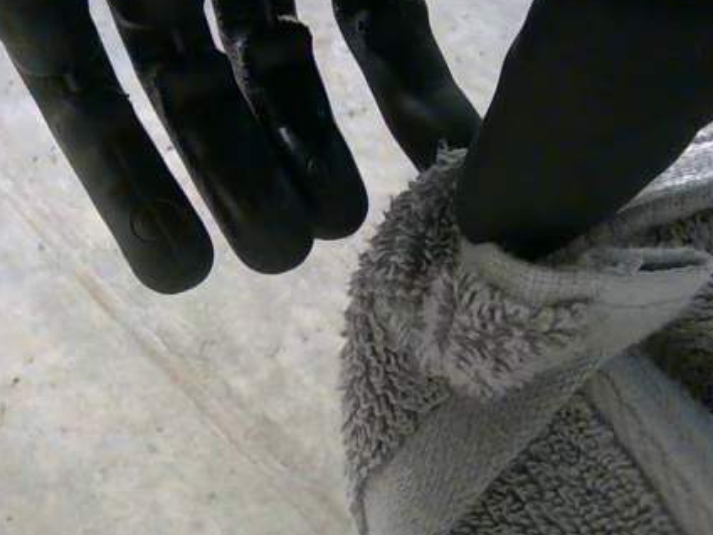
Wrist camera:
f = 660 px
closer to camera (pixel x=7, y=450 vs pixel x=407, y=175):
pixel x=7, y=450
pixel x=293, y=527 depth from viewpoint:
70.0 cm
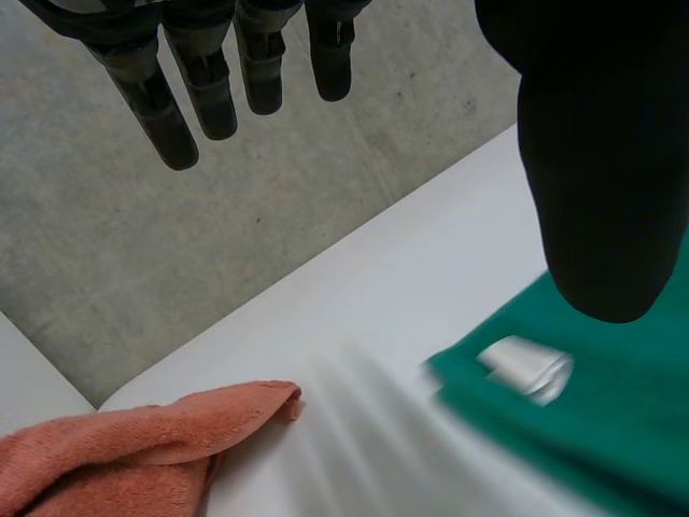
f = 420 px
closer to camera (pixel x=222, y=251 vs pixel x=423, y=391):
pixel x=423, y=391
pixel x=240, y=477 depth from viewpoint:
29.4 cm
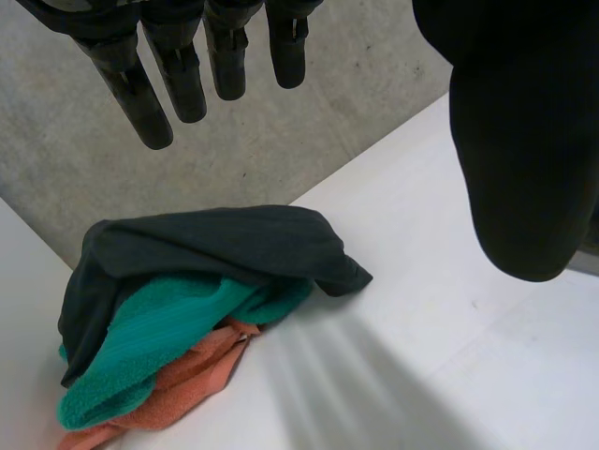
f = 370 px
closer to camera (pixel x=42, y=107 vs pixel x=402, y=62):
pixel x=42, y=107
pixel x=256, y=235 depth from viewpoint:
35.1 cm
